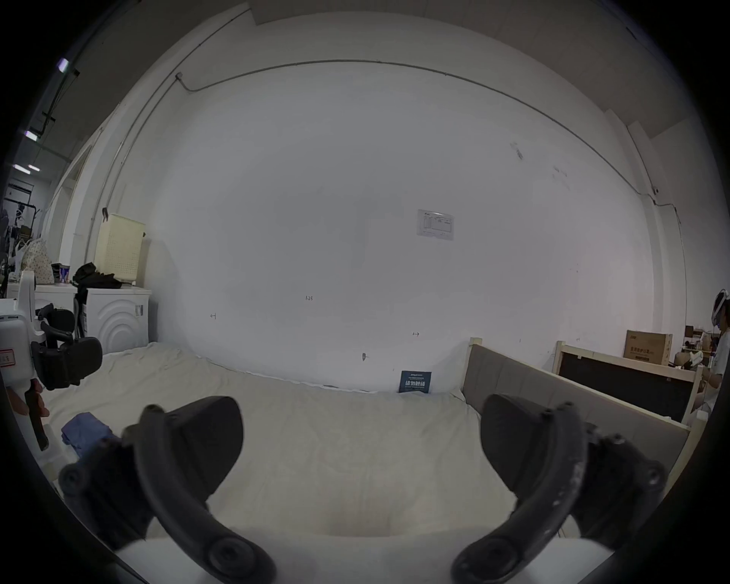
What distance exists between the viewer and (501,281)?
118.3 cm

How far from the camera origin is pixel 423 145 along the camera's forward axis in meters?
1.20

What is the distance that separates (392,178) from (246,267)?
102.9 centimetres

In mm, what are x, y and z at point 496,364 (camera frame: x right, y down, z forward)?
(576, 313, 802)

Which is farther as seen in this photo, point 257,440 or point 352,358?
point 352,358

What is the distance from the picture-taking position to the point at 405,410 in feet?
2.90

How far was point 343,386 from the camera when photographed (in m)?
1.15

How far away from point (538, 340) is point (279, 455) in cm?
162.5

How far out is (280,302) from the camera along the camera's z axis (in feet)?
3.81

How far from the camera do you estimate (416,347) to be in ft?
3.83

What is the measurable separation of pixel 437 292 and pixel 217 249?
1.38 meters

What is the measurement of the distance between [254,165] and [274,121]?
422mm

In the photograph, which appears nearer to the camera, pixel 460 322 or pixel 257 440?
pixel 257 440

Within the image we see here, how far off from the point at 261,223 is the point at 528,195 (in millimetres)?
1871

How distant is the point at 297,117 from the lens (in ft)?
3.88

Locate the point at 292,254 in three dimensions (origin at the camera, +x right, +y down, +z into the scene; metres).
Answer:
(-0.410, -0.214, 1.170)

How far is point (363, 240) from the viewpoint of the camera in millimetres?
1179

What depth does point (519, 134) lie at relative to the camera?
1.22 m

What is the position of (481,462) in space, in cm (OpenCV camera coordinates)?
(35.7, 52.5, 46.5)

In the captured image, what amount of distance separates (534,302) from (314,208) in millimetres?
1557

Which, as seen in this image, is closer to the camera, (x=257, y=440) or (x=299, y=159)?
(x=257, y=440)
